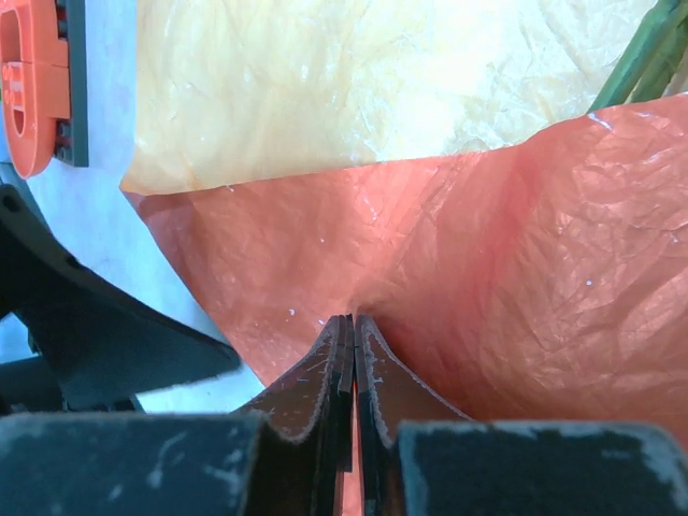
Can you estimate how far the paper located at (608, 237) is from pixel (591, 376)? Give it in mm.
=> 30 millimeters
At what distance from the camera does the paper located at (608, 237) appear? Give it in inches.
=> 3.6 inches
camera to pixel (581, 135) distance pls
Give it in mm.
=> 92 millimeters
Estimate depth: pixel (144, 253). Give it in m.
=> 0.275 meters
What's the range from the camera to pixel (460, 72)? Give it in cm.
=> 11.5 centimeters
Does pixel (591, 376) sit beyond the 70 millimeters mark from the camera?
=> yes
